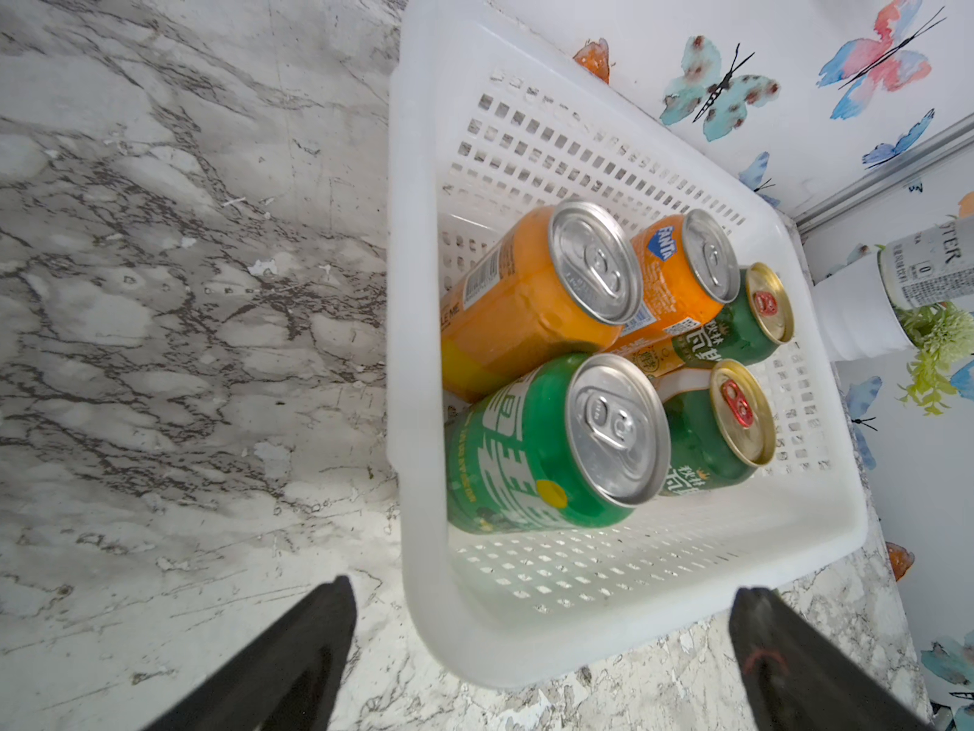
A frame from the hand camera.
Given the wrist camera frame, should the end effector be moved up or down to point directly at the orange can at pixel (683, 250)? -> Up.
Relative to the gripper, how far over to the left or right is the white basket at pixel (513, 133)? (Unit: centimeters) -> Left 1.6 cm.
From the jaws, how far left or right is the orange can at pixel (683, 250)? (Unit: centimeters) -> Right 7.7 cm.
